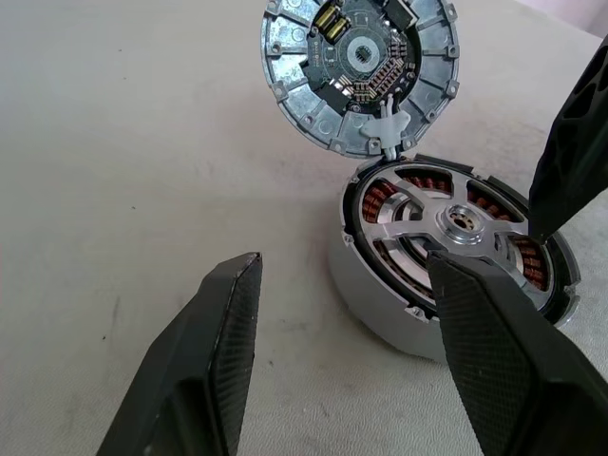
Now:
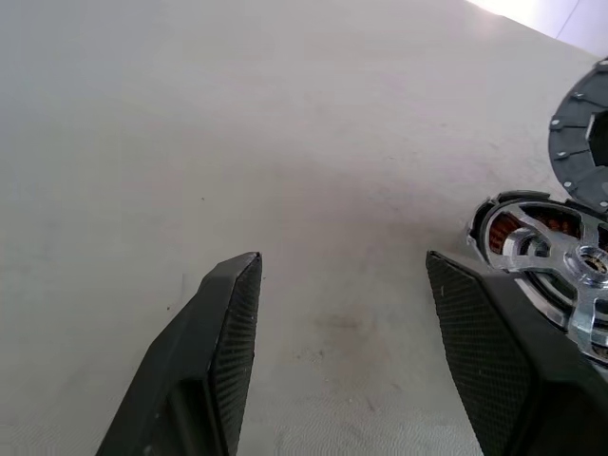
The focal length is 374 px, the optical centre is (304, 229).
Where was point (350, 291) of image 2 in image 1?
[295, 291]
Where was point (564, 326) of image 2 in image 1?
hidden
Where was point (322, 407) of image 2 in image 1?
[275, 421]
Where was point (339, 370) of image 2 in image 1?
[290, 379]
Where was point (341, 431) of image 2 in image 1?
[297, 444]
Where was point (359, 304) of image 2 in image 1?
[306, 304]
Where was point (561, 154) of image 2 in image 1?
moved
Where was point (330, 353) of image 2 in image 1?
[279, 363]
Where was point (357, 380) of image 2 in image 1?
[309, 386]
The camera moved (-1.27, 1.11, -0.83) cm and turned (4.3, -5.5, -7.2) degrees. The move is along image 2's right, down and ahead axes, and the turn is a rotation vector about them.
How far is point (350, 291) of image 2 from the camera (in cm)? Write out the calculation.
Match in image 1: (295, 291)
Lens distortion: small
Corrected for the turn = (295, 291) rotated by (-4.3, 5.5, 7.2) degrees = (321, 321)
Parallax in y = 321 - 291 = 30 px
Pixels from centre = 321 - 229 = 92 px
Depth = (focal length * move down - pixels from centre * move ahead) / parallax = (374 * 1.11 - 92 * (-0.83)) / 30 = (415.14 - (-76.36)) / 30 = 491.5 / 30 = 16.4 cm
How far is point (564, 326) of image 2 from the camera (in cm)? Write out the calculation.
Match in image 1: hidden, so can't triangulate
Depth ~ 12.4 cm
